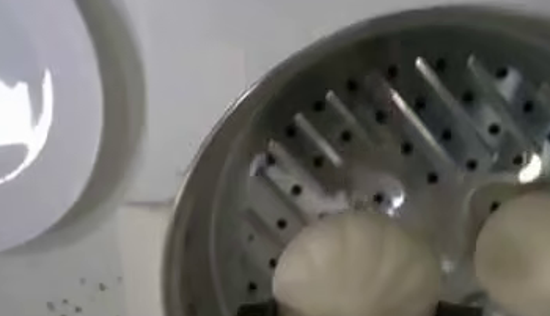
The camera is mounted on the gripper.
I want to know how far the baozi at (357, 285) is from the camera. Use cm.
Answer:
21.8
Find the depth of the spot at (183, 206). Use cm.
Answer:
27.1
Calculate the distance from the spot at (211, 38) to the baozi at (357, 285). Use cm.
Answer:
30.6
